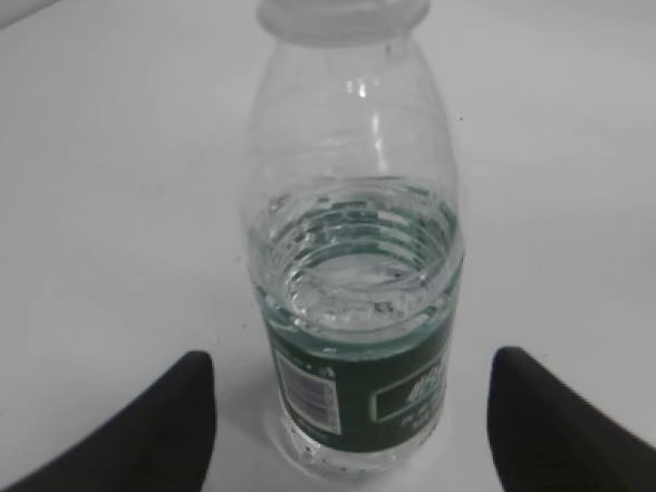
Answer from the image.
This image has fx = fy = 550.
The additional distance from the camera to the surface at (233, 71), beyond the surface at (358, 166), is 3 inches.
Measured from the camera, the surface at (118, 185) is 13 inches away.
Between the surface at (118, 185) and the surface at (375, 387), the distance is 9 inches.
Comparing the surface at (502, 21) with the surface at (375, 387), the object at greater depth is the surface at (502, 21).
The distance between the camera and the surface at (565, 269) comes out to 10 inches.
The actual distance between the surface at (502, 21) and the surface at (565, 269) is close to 10 inches.
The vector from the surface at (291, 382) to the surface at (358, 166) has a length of 7 inches.
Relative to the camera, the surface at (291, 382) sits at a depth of 7 inches.
